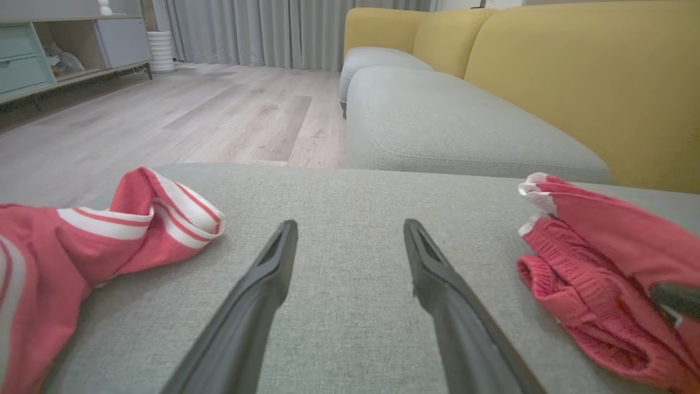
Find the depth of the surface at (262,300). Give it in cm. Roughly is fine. Close to 7 cm.
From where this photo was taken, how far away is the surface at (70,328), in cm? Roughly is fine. It's 15 cm away.
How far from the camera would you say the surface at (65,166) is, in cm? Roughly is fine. I'd estimate 103 cm.
